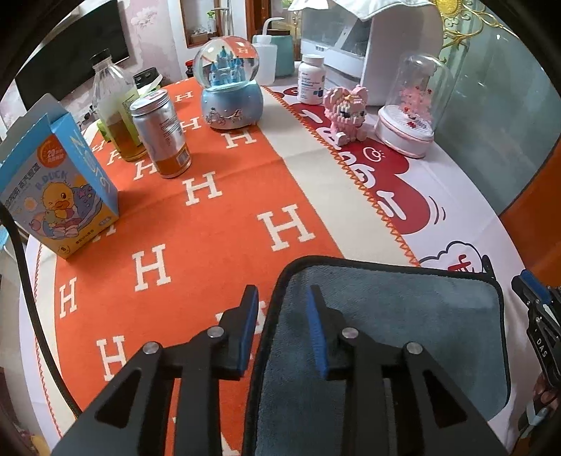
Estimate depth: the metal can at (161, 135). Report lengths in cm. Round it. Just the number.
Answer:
20
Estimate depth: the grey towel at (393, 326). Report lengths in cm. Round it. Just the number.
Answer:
16
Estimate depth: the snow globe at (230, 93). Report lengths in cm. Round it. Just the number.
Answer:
25
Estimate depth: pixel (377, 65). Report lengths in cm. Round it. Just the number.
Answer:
26
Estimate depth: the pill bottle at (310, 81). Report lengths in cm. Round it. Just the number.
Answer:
31
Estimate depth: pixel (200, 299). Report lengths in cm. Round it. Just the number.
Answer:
18
